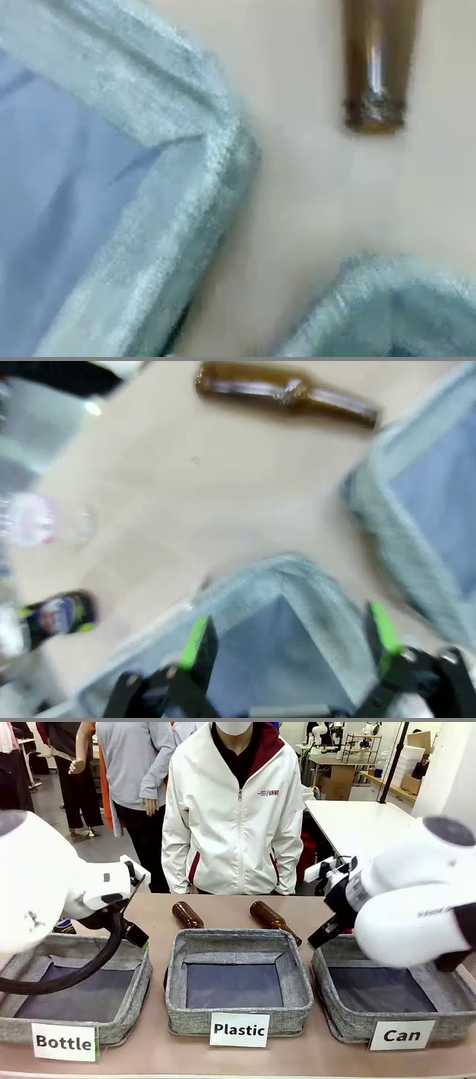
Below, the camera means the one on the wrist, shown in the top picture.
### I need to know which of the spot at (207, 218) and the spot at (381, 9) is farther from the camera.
The spot at (381, 9).

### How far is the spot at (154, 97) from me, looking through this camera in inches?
~9.7 in.

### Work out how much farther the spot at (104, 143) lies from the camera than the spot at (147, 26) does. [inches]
~3.4 in.

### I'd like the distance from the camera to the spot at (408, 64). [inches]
~9.8 in.

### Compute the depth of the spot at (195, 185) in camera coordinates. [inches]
~7.4 in.

